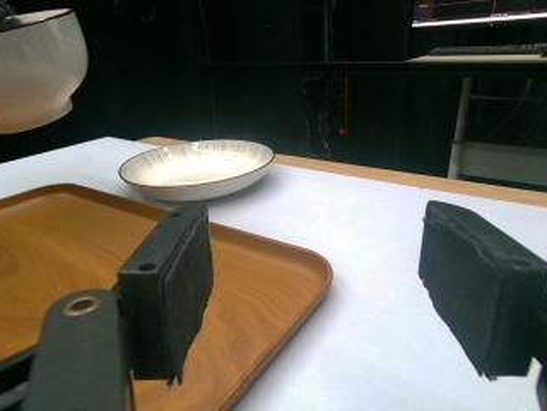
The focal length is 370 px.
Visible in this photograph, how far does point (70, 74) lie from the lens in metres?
0.258

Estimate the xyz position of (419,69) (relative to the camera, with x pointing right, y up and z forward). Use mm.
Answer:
(452, 420, 1130)

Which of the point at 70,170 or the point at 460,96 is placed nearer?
the point at 70,170

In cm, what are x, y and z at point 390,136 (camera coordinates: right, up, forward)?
(54.6, 32.2, 171.1)

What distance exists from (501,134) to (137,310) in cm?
183.9

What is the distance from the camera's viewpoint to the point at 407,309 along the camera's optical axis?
232mm

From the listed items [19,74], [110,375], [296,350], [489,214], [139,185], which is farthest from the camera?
[139,185]

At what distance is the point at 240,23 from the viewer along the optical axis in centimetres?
158.2

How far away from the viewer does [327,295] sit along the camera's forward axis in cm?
24.9

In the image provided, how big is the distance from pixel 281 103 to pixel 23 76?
60.12 inches

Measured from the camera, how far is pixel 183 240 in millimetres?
82

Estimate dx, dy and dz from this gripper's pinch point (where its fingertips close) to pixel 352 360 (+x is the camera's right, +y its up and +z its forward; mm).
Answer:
(31, -77, 86)

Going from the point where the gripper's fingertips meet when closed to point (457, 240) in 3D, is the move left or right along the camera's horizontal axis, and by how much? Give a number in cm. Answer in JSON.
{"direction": "right", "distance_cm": 3.1}

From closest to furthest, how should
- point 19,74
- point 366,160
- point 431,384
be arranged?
1. point 431,384
2. point 19,74
3. point 366,160

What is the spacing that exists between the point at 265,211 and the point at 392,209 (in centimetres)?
12.6

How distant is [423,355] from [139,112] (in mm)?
1313

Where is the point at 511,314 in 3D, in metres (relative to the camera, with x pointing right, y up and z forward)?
(0.045, -0.020, 0.068)

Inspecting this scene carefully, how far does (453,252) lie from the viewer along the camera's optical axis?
87 millimetres

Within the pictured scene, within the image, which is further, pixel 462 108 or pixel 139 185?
pixel 462 108

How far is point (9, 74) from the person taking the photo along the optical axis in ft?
0.747

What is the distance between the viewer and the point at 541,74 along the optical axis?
3.154 feet

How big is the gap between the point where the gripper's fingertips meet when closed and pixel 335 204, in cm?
27.5

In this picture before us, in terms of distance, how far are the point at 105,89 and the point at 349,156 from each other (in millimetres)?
1135

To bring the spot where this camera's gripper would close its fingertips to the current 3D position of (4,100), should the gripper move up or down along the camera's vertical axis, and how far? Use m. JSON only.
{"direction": "up", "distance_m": 0.072}

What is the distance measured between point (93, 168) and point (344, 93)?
1.420 metres

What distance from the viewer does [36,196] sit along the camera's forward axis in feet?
1.421

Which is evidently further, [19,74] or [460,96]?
[460,96]
